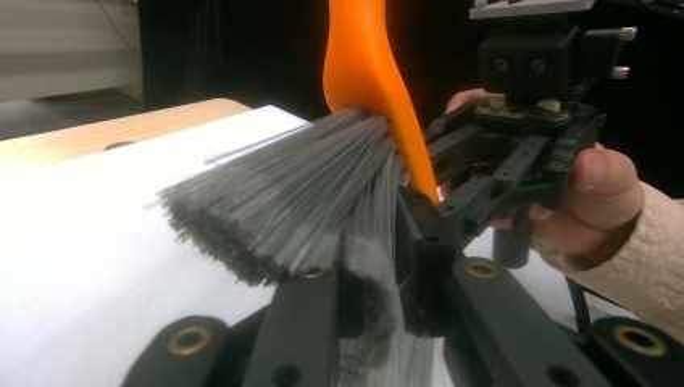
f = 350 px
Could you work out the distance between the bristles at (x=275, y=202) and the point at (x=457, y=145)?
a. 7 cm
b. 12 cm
b.
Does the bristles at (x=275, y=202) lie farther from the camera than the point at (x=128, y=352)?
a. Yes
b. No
b.
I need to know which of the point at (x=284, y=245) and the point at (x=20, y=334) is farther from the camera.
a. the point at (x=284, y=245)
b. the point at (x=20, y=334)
b.
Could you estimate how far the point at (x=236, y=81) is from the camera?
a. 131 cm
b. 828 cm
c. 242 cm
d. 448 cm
a.
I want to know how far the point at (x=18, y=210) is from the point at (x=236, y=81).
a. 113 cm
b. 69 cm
a.
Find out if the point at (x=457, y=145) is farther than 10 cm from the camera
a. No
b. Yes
b.
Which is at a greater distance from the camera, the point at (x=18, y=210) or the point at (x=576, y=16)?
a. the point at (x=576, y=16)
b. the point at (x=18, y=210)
b.
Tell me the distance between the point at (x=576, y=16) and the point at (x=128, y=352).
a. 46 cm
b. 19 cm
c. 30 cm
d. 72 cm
c.
